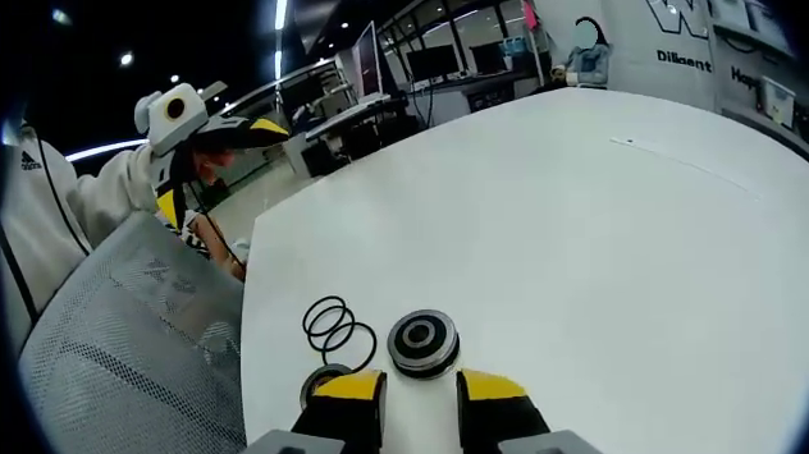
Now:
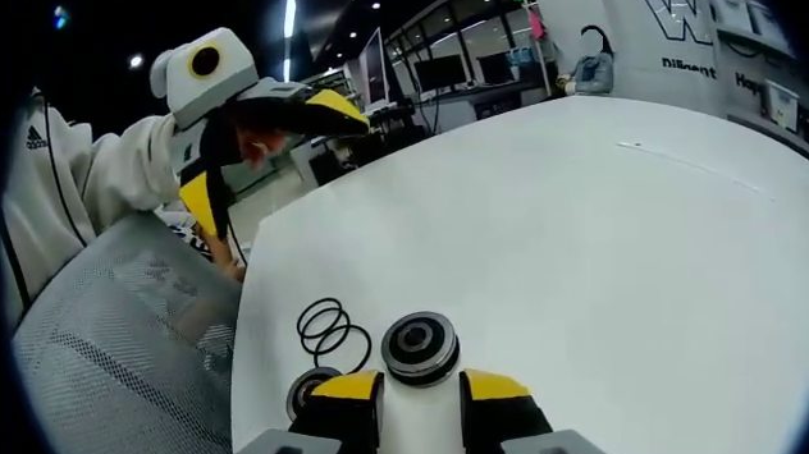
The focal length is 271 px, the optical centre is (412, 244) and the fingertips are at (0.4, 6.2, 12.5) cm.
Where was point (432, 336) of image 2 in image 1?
[434, 333]
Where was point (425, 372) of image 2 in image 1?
[428, 366]
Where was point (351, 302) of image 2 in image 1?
[354, 299]
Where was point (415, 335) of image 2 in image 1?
[418, 332]
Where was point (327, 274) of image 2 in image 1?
[327, 271]
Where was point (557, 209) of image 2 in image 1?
[551, 207]
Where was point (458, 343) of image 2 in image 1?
[459, 339]
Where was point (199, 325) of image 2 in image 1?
[200, 322]
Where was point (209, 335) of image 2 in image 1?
[210, 333]
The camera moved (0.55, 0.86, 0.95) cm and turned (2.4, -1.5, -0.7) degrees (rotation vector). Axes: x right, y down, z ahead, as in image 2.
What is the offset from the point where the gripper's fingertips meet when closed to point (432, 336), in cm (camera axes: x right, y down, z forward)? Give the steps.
Match in image 1: (434, 333)
Lens distortion: small
Without the rotation = (434, 333) rotated by (-2.4, 1.5, 0.7) degrees = (440, 346)
Disparity in y = 346 - 336 = 10 px
Pixels from centre = 346 - 244 = 102 px
Depth = (focal length · move down - pixels from centre · move ahead) / disparity = (271 · 0.86 - 102 · 0.95) / 10 = (233.06 - 96.9) / 10 = 136.16 / 10 = 13.6 cm
Right of the camera ≈ 1.0 cm
Down from the camera ≈ 4.8 cm
From the fingertips = (right, down, depth) - fingertips = (1.0, 4.8, 13.6) - (0.4, 6.2, 12.5) = (0.6, -1.4, 1.1) cm
Would closing now pinch that exact spot? maybe
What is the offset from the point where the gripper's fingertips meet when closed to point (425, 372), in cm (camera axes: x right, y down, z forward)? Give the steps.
Match in image 1: (428, 366)
Lens distortion: small
Without the rotation = (428, 366) rotated by (-2.4, 1.5, 0.7) degrees = (434, 380)
Disparity in x = 434 - 425 = 9 px, too small to triangulate
Estimated depth ≈ 12.3 cm
Right of the camera ≈ 0.6 cm
Down from the camera ≈ 6.3 cm
From the fingertips = (right, down, depth) - fingertips = (0.6, 6.3, 12.3) - (0.4, 6.2, 12.5) = (0.2, 0.1, -0.2) cm
Would closing now pinch that exact spot? yes
